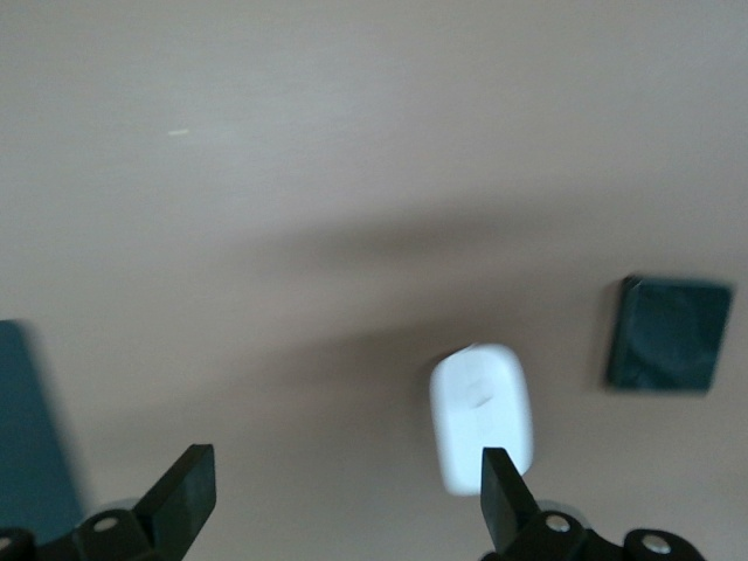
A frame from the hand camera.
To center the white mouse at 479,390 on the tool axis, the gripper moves 80 millimetres right and 23 millimetres down.
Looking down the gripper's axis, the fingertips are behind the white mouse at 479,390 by 145 millimetres.
